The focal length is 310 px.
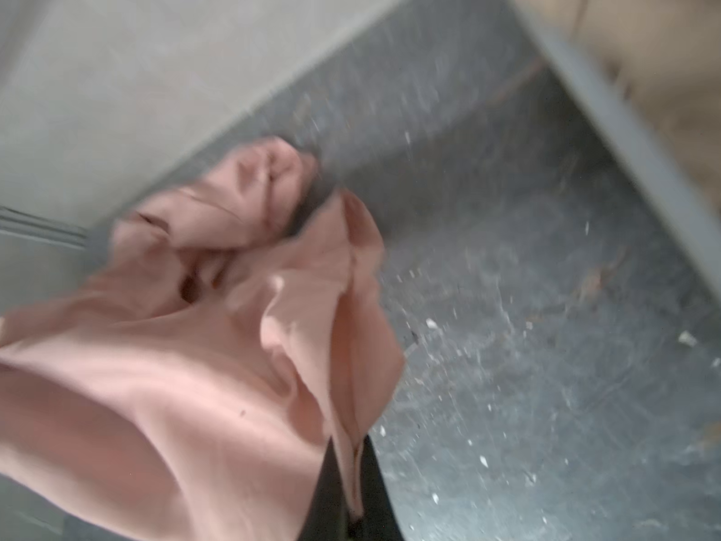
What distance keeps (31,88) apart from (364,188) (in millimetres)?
442

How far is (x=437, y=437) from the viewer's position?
0.252m

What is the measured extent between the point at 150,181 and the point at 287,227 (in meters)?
0.335

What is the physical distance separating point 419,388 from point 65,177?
68.1cm

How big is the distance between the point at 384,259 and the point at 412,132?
0.399 feet

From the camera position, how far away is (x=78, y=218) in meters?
0.654

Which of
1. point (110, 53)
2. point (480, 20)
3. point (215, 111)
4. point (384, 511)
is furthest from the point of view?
point (215, 111)

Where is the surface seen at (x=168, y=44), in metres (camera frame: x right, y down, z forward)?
(-0.226, -0.249, 0.356)

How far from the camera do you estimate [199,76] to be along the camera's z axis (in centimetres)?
39.8

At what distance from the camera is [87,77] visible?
375mm

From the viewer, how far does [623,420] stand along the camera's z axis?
20.2cm

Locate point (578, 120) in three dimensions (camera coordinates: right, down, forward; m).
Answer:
(0.168, -0.108, 0.239)

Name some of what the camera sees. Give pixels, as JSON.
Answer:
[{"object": "beige shorts", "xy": [712, 93]}, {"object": "pink shorts", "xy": [169, 376]}]

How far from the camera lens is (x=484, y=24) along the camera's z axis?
0.940 feet

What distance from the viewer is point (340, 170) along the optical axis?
1.107ft

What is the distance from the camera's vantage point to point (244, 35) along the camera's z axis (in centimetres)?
36.0

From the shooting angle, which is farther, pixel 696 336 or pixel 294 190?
pixel 294 190
